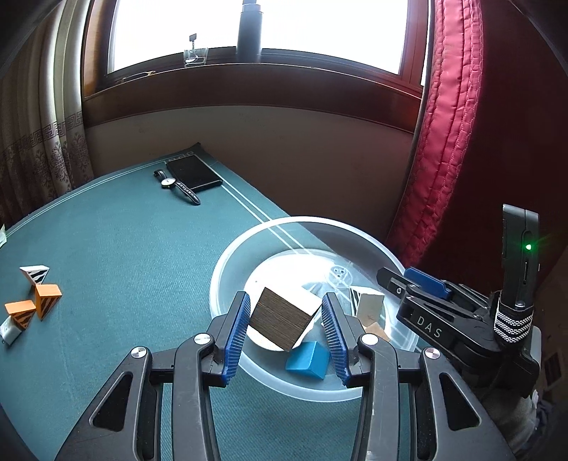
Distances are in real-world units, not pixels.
The estimated distance from the spot at column 242, row 118 to the spot at column 118, row 133 is 16.2 inches.
The photo places the spot at column 415, row 343 at a depth of 6.7 inches.
A string stretched from the spot at column 415, row 343 to the spot at column 167, row 293 would measure 10.7 inches.
The range offset of the spot at column 118, row 133 beyond the spot at column 198, row 80 is 2.5 inches.
The photo places the spot at column 242, row 118 at a depth of 19.3 inches.
Seen from the camera, the spot at column 167, row 293 lies further off than the spot at column 266, row 412 by about 2.9 inches.
